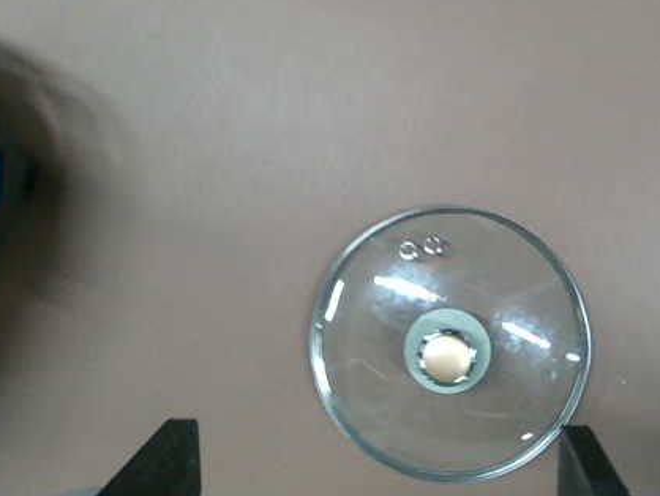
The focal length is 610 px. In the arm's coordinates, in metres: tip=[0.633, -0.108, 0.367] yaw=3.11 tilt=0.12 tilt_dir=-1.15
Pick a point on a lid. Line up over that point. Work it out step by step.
Lid: at (450, 326)
Where the gripper would land: (431, 305)
Offset right in the picture ≈ 0.016 m
Offset up in the picture ≈ -0.013 m
Picture right, in the arm's axes = (cos(yaw), sin(yaw)) = (cos(3.11), sin(3.11)) = (-1.000, 0.032)
Picture up, in the arm's axes = (-sin(yaw), cos(yaw)) = (-0.032, -1.000)
Move = offset right × picture right + offset up × picture up = 0.016 × (-1.000, 0.032) + (-0.013) × (-0.032, -1.000) = (-0.016, 0.014) m
Target = tip + move = (0.633, -0.108) + (-0.016, 0.014) = (0.617, -0.094) m
Distance to move = √((-0.016)² + 0.014²) = 0.021 m
Lined up before moving (within 0.02 m)? 0.021 ≥ 0.02, so no
